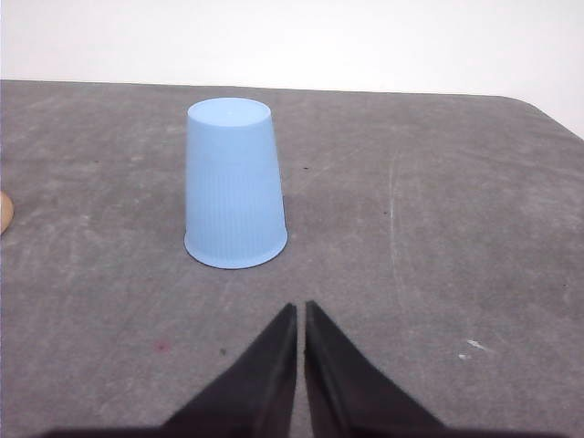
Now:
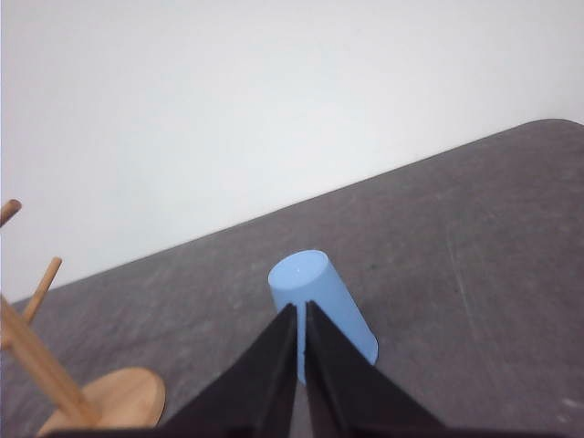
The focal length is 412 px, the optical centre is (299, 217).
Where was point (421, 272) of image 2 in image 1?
[354, 187]
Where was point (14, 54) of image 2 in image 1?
out of view
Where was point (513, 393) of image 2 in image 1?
[417, 319]
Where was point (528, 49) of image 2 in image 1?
[531, 19]
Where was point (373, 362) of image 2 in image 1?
[276, 253]
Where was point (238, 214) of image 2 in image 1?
[170, 74]
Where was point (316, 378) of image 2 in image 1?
on the gripper
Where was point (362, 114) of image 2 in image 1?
[347, 14]
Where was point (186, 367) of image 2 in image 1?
[49, 200]
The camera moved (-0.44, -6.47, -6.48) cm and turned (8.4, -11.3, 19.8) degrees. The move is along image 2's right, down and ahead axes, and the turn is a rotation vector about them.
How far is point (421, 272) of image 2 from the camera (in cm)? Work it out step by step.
In image 1: (354, 187)
Lens distortion: small
With the camera's turn undone = (354, 187) rotated by (-8.4, 11.3, -19.8) degrees = (435, 215)
Parallax in y = 215 - 272 = -57 px
Pixels from centre = 215 - 217 = -2 px
Depth = (focal length · move down - pixels from centre · move ahead) / parallax = (412 · (-6.47) - (-2) · (-6.48)) / (-57) = (-2665.64 - 12.96) / (-57) = -2678.6 / (-57) = 47.0 cm
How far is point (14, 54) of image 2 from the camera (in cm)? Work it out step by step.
In image 1: out of view, so can't triangulate
Depth by eye ≈ 68.3 cm
